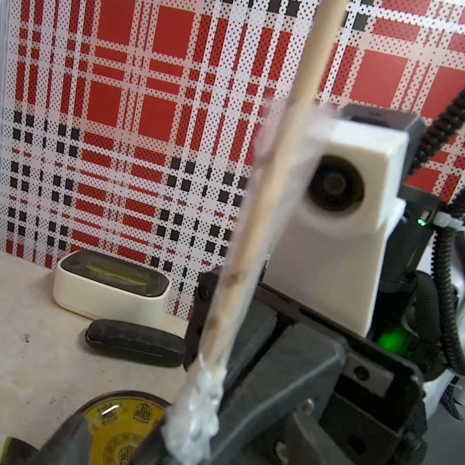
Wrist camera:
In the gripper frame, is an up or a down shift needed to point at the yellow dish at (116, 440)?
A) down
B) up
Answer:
A) down
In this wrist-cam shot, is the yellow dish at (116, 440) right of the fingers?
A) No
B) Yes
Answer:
A) No
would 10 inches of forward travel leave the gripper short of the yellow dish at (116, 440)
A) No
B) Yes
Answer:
A) No
